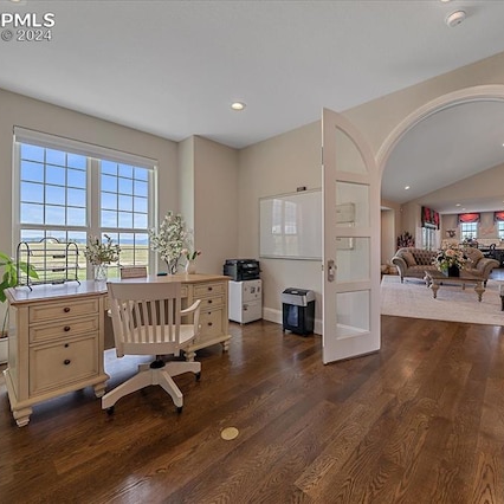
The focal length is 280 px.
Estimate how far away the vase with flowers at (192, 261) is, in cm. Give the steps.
Endpoints: (188, 249), (188, 274)
Actual size ≈ 27.4 cm
Size in pixels = 274 - 249 = 25 px
Distance from the camera = focal length * actual size / size in pixels = 280 * 27.4 / 25 = 306.9 cm
